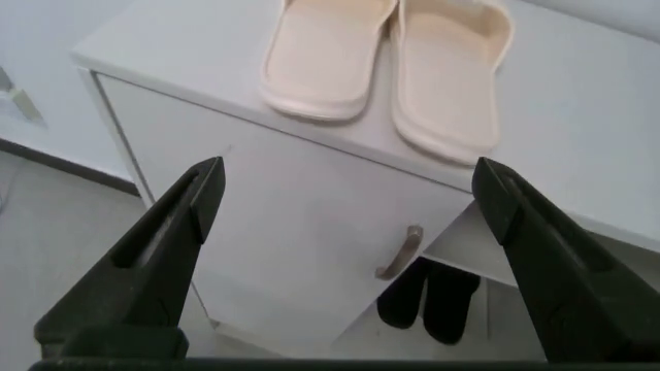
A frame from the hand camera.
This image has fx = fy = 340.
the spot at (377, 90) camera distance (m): 0.263
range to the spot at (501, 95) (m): 0.290
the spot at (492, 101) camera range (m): 0.266
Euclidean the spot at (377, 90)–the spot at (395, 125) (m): 0.038
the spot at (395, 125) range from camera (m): 0.243
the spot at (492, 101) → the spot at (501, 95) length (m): 0.033
